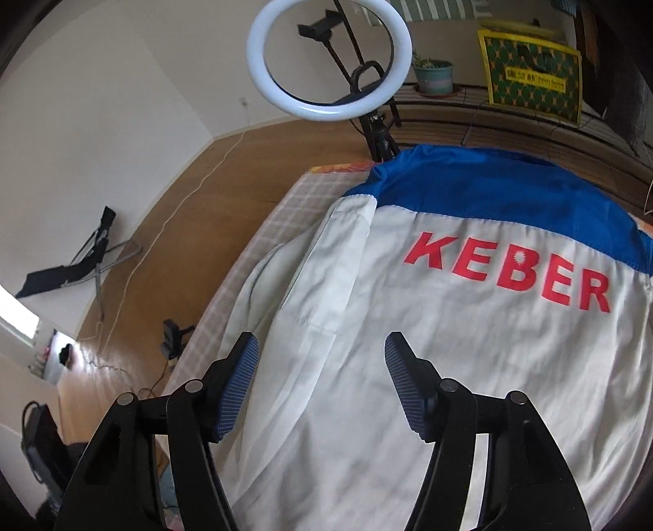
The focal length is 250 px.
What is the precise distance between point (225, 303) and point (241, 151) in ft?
4.986

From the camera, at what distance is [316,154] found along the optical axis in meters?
1.110

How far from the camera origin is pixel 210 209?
1243 millimetres

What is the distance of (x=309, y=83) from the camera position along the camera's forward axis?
1.182 metres

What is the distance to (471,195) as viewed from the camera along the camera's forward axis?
0.876ft

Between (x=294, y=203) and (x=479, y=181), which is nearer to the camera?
(x=479, y=181)

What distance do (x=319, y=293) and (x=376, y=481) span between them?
212 mm

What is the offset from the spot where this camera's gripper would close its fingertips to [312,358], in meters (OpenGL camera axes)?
(-0.011, -0.055, -0.125)

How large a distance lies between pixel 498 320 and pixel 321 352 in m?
0.182

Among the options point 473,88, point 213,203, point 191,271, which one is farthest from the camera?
point 213,203

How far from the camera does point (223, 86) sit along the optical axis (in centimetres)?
143.4

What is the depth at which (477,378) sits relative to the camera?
0.174 metres

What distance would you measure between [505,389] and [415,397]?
0.165 m

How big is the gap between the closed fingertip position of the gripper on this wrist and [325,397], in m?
0.132

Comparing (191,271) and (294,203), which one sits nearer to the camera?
(294,203)

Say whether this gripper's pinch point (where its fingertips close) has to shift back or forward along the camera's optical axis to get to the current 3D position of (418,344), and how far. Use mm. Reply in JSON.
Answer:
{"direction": "forward", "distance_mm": 89}

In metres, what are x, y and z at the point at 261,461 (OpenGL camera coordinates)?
(-0.065, -0.203, -0.205)

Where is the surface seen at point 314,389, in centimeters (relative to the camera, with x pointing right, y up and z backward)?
(-0.8, -12.0, -23.5)

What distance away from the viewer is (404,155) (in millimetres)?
338

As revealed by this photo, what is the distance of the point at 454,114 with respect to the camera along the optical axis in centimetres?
85.8

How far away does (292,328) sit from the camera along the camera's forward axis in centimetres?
27.7

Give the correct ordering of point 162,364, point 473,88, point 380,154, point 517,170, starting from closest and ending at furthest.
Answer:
point 517,170
point 380,154
point 473,88
point 162,364

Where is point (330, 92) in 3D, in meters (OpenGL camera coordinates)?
(0.048, 1.031, -1.190)

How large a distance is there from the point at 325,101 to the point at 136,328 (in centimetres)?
162.7

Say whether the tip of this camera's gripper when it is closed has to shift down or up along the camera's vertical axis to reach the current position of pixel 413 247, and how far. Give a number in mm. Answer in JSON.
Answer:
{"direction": "up", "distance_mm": 63}

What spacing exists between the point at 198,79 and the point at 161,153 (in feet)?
2.458
